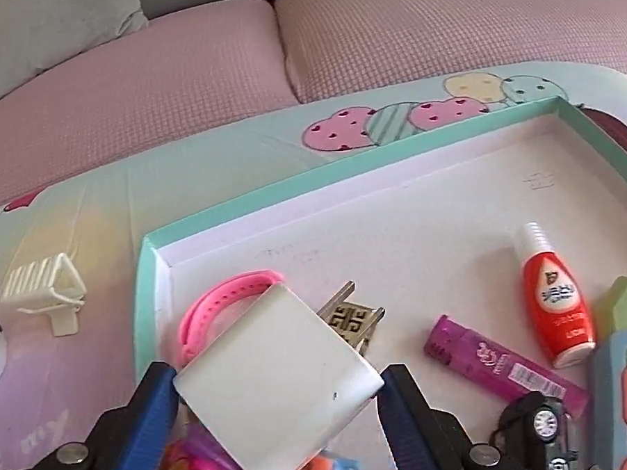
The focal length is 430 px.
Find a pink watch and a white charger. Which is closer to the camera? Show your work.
Pink watch: pixel (224, 300), depth ≈ 22.8 cm
White charger: pixel (277, 386), depth ≈ 10.3 cm
Depths: 10.3 < 22.8
Answer: white charger
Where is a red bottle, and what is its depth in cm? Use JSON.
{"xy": [553, 303], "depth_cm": 15.9}
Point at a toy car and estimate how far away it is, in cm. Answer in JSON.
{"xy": [543, 427], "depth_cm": 11.9}
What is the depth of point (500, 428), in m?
0.14
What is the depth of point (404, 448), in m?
0.09
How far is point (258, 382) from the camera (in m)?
0.10
